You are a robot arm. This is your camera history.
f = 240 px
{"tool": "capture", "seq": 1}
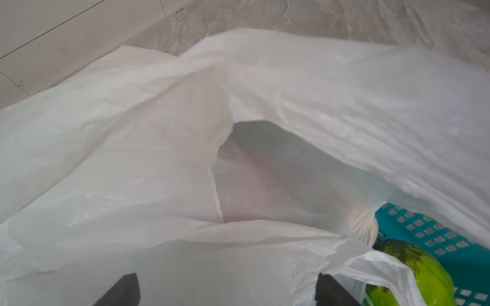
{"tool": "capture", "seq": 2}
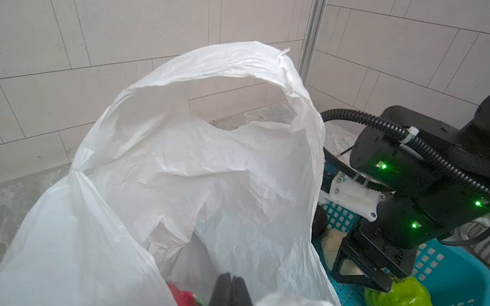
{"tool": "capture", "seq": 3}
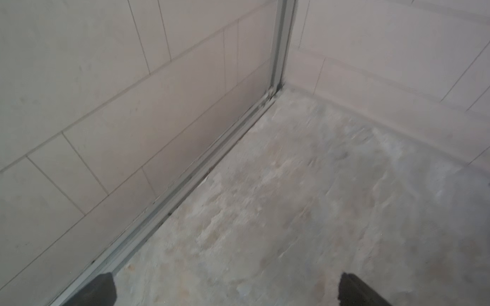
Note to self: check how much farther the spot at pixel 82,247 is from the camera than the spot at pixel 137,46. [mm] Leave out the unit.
75
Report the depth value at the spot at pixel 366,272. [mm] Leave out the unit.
332
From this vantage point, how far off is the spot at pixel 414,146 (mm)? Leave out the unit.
468
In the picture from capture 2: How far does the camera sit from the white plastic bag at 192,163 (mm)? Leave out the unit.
247
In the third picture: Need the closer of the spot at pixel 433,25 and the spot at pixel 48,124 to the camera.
spot at pixel 48,124
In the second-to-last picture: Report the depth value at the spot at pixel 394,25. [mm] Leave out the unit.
672
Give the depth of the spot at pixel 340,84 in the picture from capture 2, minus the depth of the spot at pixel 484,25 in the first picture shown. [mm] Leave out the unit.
443
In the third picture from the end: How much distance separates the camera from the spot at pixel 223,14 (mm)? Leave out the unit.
472
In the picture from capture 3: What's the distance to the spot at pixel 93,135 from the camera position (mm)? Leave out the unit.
258
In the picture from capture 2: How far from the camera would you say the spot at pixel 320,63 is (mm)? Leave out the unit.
876
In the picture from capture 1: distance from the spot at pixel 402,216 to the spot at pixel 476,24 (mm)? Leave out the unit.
352
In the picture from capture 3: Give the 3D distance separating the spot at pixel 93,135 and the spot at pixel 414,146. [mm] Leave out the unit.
528
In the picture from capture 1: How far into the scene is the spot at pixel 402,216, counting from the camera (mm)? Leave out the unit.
272
